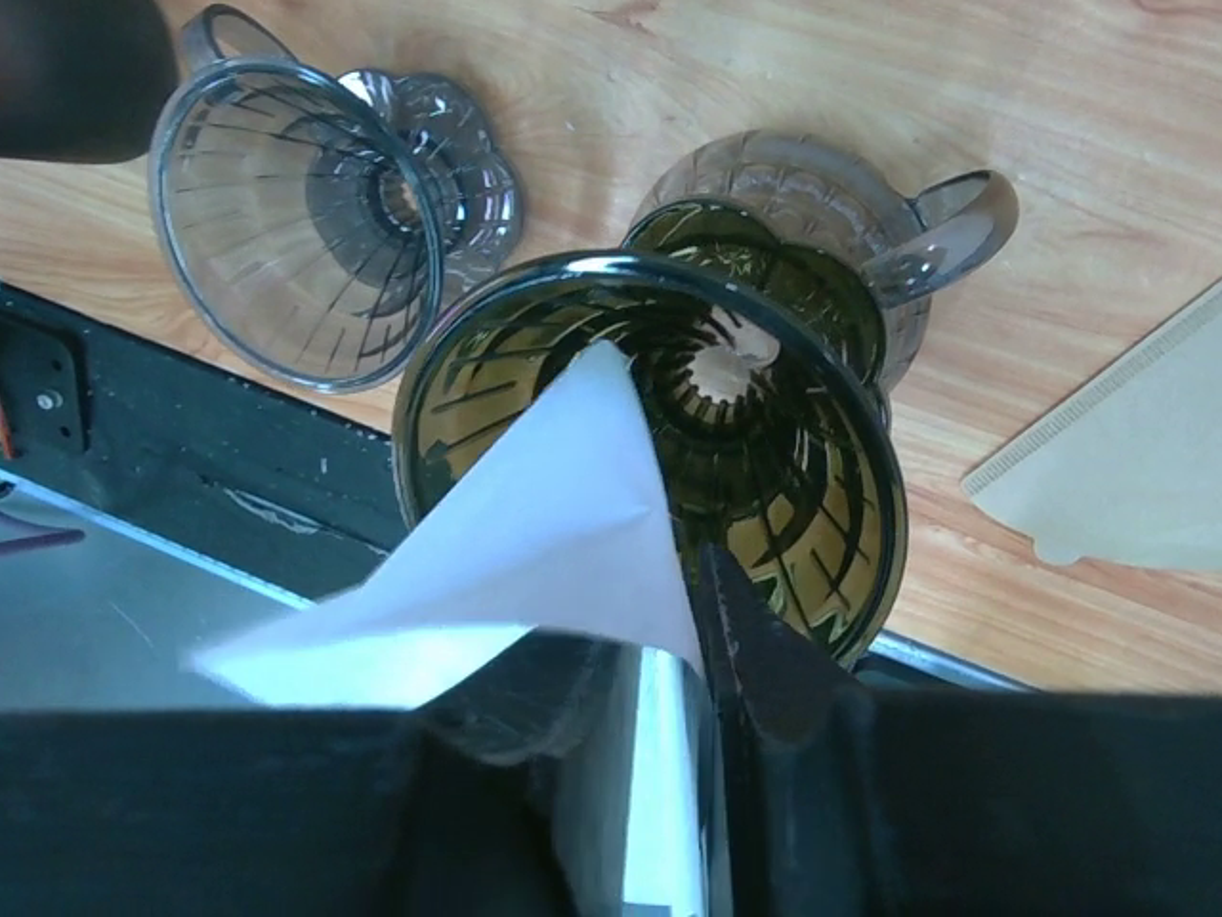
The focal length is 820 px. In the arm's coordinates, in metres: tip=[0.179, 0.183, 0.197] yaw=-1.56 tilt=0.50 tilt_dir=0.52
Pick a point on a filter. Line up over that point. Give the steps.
Filter: pixel (516, 524)
Going straight down, the gripper lands at: (726, 391)
Gap right in the image: about -0.011 m
Gap up in the image: about 0.018 m (measured in the arm's xy plane; from this camera angle, the point appears below the landing spot)
Image right, in the arm's axes = (cos(yaw), sin(yaw)) = (cos(-1.56), sin(-1.56)) = (0.011, -1.000)
Image up, in the arm's axes = (-sin(yaw), cos(yaw)) = (1.000, 0.011)
Move = gap right * image right + gap up * image up = -0.011 * (0.011, -1.000) + 0.018 * (1.000, 0.011) = (0.018, 0.011) m
Target = tip + move = (0.179, 0.183) + (0.018, 0.011) = (0.197, 0.194) m
Distance to move = sqrt(0.018^2 + 0.011^2) = 0.021 m
Lined up before moving (within 0.02 m)? 0.021 >= 0.02, so no
